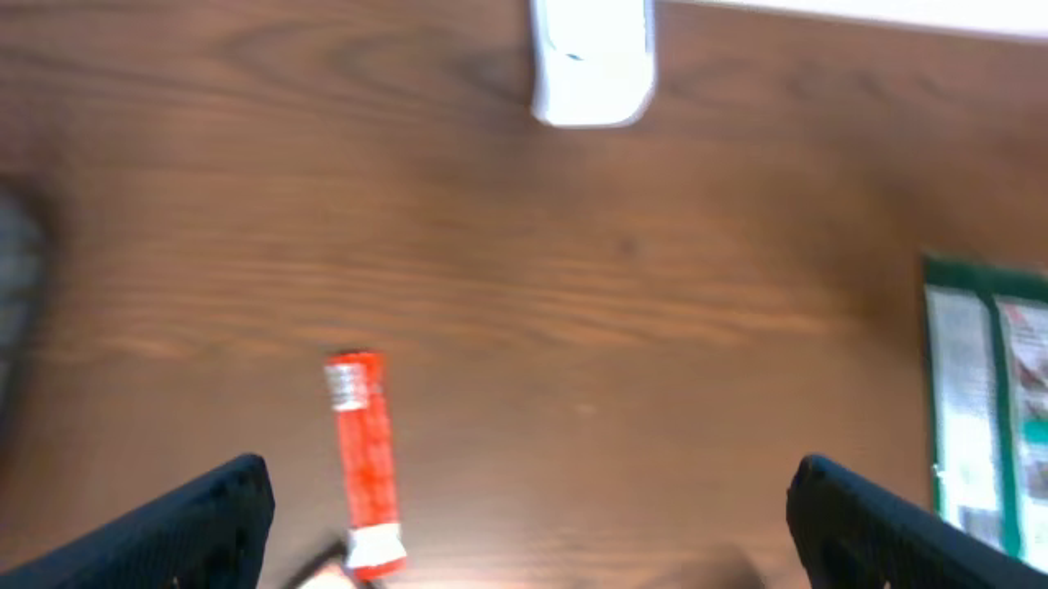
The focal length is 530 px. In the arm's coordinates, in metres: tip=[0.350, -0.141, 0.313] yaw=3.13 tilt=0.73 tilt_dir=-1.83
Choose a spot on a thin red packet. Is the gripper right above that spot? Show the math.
Thin red packet: at (377, 558)
Spot straight below the gripper: (433, 441)
Offset right in the picture ≈ -0.036 m
Offset up in the picture ≈ -0.080 m
Picture right, in the arm's axes = (cos(yaw), sin(yaw)) = (cos(3.13), sin(3.13)) = (-1.000, 0.012)
Picture up, in the arm's axes = (-sin(yaw), cos(yaw)) = (-0.012, -1.000)
Move = offset right * picture right + offset up * picture up = -0.036 * (-1.000, 0.012) + (-0.080) * (-0.012, -1.000) = (0.037, 0.080) m
New position = tip + move = (0.350, -0.141) + (0.037, 0.080) = (0.387, -0.061) m
Length of the move = sqrt(0.037^2 + 0.080^2) = 0.088 m
Lined up (within 0.02 m)? 0.088 >= 0.02, so no
